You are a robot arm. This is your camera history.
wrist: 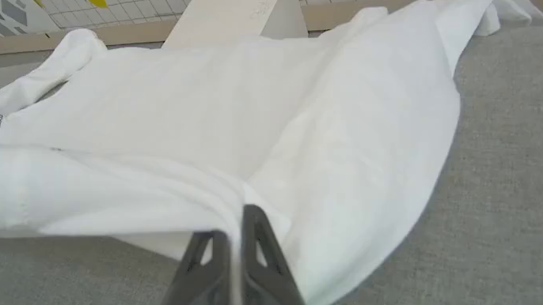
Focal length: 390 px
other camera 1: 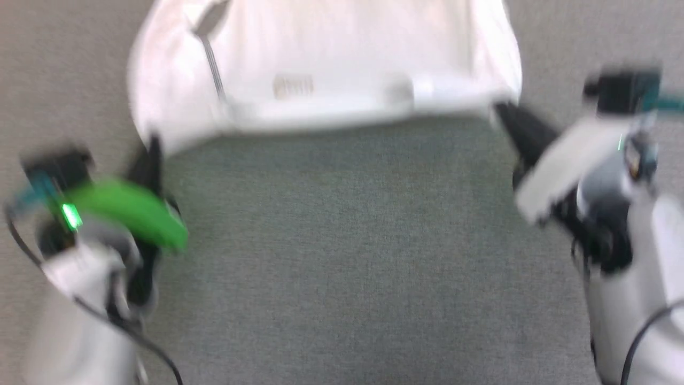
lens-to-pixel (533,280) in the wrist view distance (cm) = 15.7
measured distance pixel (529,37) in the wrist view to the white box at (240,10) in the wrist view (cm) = 61.3
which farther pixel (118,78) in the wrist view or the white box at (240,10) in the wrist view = white box at (240,10) in the wrist view
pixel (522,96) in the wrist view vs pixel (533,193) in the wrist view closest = pixel (533,193) in the wrist view
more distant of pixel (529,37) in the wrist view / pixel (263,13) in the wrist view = pixel (263,13) in the wrist view
